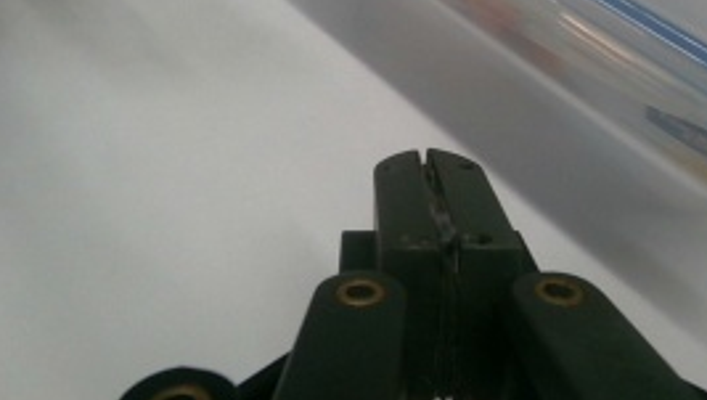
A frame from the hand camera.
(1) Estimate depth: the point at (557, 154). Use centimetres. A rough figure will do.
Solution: 18 centimetres
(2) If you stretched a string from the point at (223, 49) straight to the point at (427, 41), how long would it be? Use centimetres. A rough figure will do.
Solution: 8 centimetres
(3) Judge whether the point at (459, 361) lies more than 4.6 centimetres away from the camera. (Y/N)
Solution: Y
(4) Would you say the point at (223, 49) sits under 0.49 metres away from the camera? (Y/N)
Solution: Y
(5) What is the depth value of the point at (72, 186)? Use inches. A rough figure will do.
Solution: 8 inches
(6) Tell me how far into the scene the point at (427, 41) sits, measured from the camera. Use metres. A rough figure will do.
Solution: 0.21 metres
